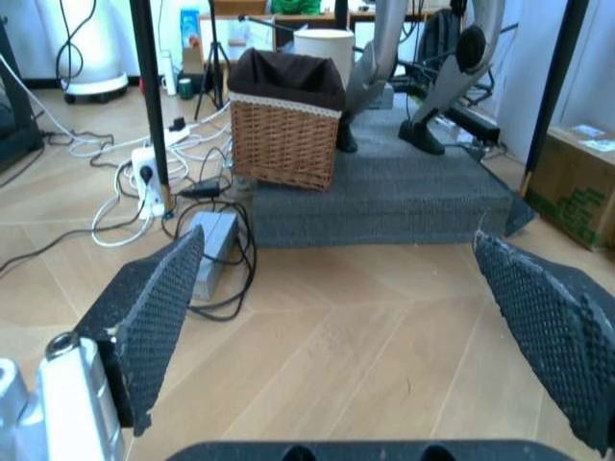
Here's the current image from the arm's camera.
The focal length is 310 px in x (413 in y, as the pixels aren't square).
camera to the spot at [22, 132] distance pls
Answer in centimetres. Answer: 140.5 cm
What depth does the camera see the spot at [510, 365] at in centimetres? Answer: 64.4 cm
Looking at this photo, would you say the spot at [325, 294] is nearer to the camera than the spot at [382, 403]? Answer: No
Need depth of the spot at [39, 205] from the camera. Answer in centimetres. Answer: 111.1 cm
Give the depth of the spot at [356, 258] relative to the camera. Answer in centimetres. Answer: 89.5 cm
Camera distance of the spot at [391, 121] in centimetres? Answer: 140.2 cm
